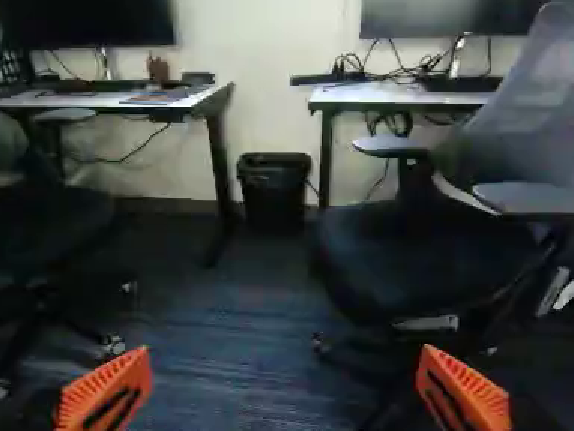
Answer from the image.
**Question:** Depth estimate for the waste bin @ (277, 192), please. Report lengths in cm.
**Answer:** approx. 187.3 centimeters

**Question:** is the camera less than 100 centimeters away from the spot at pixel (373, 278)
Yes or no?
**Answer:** yes

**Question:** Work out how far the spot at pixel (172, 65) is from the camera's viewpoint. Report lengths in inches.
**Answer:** approx. 75.1 inches

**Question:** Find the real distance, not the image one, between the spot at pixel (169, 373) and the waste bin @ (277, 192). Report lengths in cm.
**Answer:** approx. 103.0 centimeters

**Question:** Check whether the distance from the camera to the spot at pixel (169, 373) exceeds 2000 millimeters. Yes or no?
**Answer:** no

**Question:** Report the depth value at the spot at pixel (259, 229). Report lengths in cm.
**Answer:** approx. 200.2 centimeters

